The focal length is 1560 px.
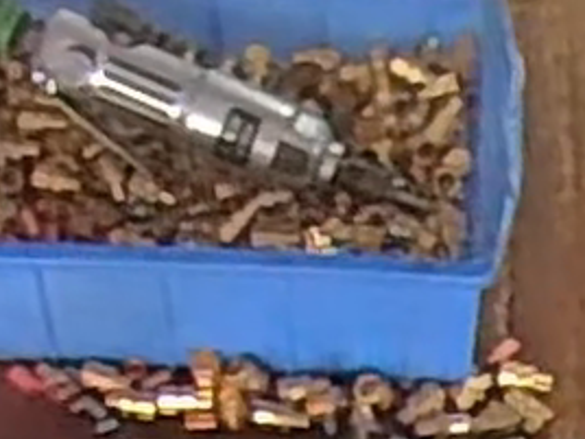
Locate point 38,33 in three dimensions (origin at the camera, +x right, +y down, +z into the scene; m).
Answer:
(-0.124, -0.090, 0.767)

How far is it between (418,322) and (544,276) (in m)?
0.118

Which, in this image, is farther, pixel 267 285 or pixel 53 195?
pixel 53 195

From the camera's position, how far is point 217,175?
0.780m

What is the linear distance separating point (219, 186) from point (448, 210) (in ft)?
0.382

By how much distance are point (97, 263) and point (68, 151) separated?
0.444 ft

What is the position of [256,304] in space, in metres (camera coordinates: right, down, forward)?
(-0.016, 0.037, 0.680)

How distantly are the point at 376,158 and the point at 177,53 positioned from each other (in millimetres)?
111

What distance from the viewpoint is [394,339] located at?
2.258 ft

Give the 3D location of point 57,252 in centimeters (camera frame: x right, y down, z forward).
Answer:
(-10.0, 1.4, 66.6)

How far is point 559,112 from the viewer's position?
852 mm

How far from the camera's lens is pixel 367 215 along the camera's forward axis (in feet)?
2.449

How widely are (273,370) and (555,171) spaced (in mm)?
210

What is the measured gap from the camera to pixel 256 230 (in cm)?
76.0

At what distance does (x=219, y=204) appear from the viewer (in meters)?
0.782

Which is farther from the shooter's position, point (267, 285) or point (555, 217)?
point (555, 217)

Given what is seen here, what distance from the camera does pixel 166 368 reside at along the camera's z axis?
719 millimetres

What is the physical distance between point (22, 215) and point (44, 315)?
0.094 metres

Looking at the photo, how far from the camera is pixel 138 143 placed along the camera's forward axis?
78.8 centimetres

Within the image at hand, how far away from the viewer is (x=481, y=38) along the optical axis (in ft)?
2.569
